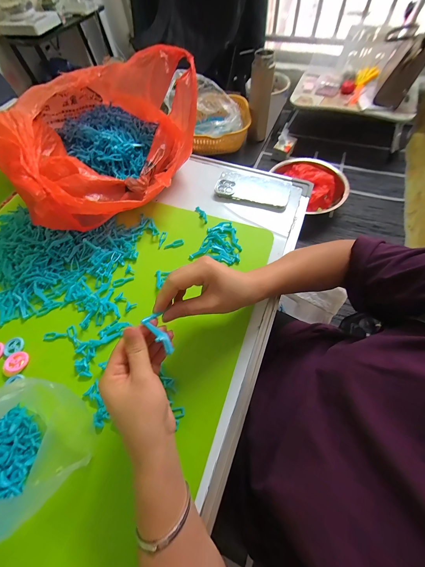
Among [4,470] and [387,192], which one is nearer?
[4,470]

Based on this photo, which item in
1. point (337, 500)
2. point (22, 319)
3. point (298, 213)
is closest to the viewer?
point (337, 500)

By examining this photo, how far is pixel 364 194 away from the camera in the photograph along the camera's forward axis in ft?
3.419

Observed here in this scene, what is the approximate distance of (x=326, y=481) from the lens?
22.1 cm

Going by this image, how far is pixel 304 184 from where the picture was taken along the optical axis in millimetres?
484

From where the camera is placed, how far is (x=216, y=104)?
0.685m

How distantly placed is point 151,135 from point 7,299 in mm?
438

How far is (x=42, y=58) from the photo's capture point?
3.235 ft

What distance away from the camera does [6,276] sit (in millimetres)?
390

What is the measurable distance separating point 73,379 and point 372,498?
1.224 ft

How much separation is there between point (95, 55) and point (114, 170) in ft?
4.721

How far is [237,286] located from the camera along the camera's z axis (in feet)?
0.909

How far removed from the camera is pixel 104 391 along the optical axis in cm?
22.7

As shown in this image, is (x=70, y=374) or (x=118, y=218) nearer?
(x=70, y=374)

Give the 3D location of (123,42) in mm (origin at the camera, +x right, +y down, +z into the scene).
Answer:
(-531, -1420, 1243)

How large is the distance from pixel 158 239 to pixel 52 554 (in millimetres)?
446

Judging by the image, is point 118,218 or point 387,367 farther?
point 118,218

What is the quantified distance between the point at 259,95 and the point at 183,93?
0.285m

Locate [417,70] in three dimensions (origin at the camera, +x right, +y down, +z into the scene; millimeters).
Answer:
(952, -989, 978)

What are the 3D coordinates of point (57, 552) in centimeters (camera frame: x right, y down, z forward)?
(-18.2, 31.4, 26.9)

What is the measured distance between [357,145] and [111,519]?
1.700m

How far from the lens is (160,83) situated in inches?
17.48

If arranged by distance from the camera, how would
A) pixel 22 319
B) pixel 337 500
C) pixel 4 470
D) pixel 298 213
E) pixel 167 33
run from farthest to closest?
pixel 167 33, pixel 298 213, pixel 22 319, pixel 4 470, pixel 337 500
